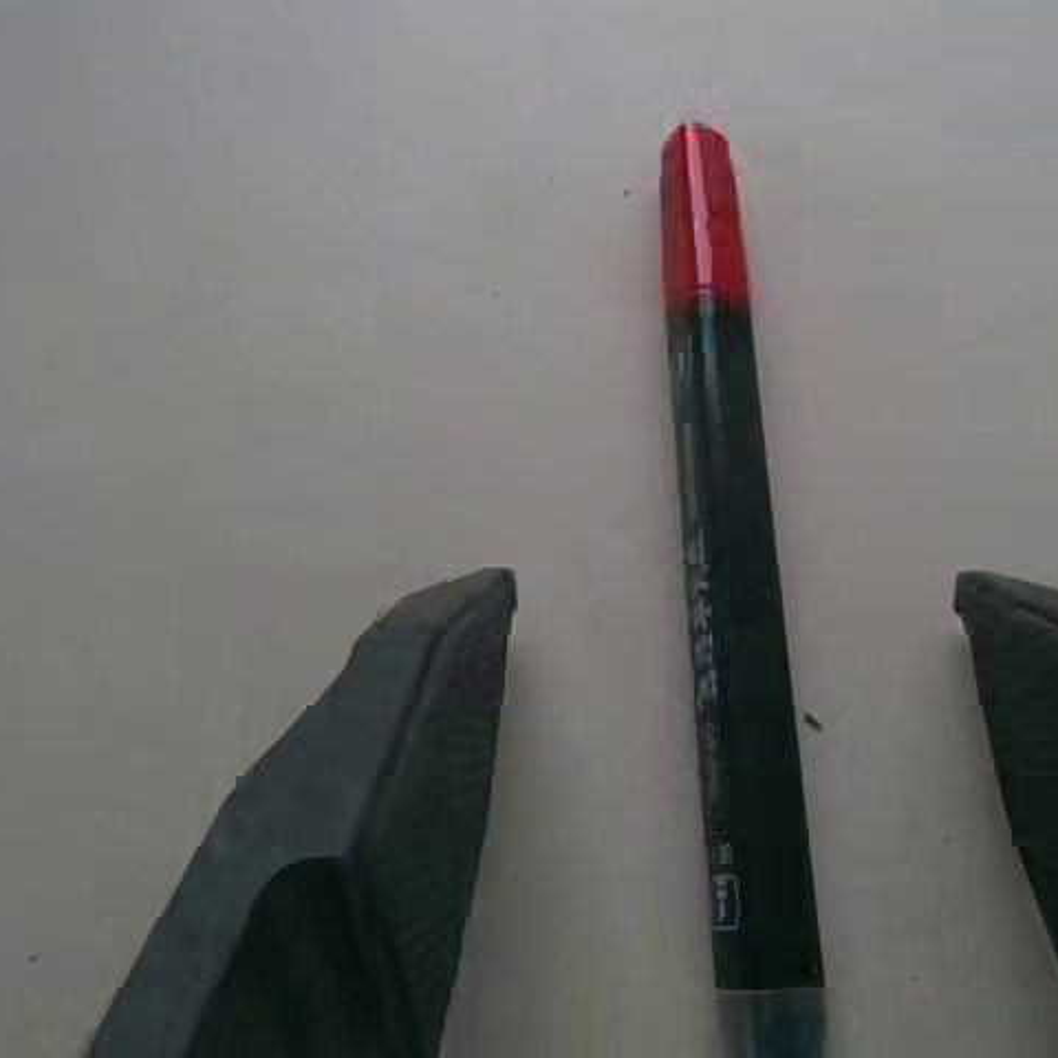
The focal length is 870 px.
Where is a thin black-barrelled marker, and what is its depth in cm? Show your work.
Position in the image: (728, 640)
Edges: (685, 567), (777, 559)
Apparent size = √((777 − 685)² + (567 − 559)²) = 92 px
Real size ≈ 1.1 cm
Distance from the camera = focal length × real size / apparent size = 870 × 1.1 / 92 = 10.4 cm
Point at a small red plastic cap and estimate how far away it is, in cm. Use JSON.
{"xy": [699, 212], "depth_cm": 11.6}
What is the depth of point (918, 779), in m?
0.10
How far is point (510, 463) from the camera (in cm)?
11.4
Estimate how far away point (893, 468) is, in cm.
11.5
